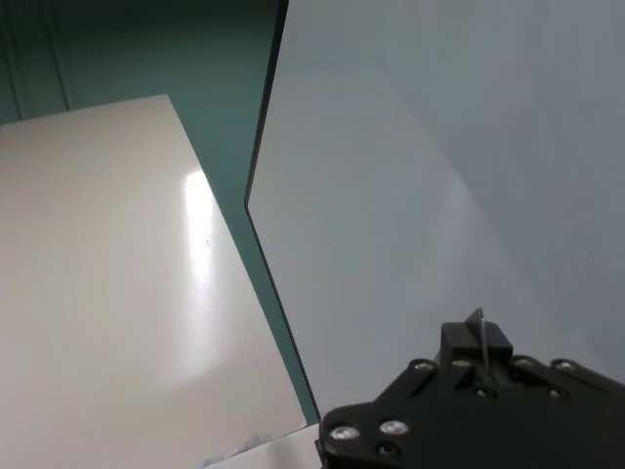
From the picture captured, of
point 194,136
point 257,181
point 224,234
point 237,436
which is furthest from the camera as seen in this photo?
point 194,136

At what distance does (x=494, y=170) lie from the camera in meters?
0.34

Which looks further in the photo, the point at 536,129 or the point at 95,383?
the point at 95,383

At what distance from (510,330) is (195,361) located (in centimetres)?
97.4

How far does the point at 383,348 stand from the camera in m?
0.57

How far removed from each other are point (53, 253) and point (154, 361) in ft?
1.24

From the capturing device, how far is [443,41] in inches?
14.17

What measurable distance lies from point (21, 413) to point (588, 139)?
3.783 ft

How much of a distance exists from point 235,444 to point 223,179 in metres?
0.85

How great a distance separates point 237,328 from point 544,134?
108.3 cm

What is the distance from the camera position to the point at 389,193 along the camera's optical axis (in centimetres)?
47.8

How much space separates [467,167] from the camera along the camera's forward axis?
1.208 ft

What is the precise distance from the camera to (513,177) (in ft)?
1.08

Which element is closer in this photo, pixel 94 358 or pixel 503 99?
pixel 503 99

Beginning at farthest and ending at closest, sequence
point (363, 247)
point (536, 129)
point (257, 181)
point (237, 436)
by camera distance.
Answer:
1. point (237, 436)
2. point (257, 181)
3. point (363, 247)
4. point (536, 129)

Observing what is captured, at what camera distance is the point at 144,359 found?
1229mm

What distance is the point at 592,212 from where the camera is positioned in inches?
11.18

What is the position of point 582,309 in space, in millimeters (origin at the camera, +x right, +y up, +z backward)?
(134, -34, -306)

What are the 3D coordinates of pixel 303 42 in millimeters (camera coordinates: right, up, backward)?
(-17, 191, -569)

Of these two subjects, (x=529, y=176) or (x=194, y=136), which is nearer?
(x=529, y=176)

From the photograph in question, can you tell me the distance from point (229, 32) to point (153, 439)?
55.13 inches

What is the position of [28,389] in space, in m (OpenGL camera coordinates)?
(-0.567, -0.285, -1.156)

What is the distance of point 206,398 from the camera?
1.19 m
